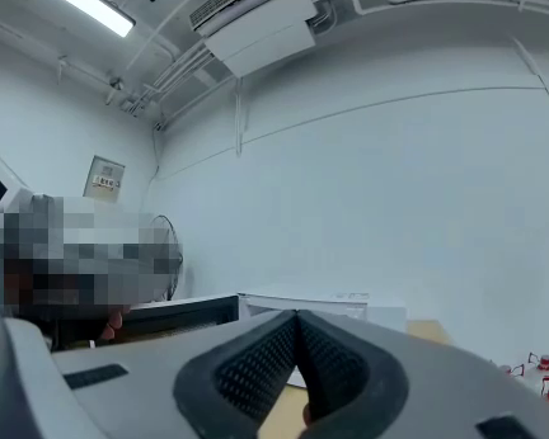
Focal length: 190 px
Q: The spot at <165, 122> — depth?
A: Around 2.47 m.
Q: distance from camera to the spot at <266, 166>?
A: Around 1.45 m.
Q: What's the range from the camera to the spot at <292, 229>?
A: Around 1.24 m.
Q: Tell me which of the spot at <275, 66> and the spot at <313, 33> sits nearer to the lens.
A: The spot at <313, 33>.
Q: Give me the range from the camera to the spot at <303, 76>.
A: Around 1.44 m.
Q: How far away from the viewer does the spot at <250, 171> sit?
A: Around 1.53 m.
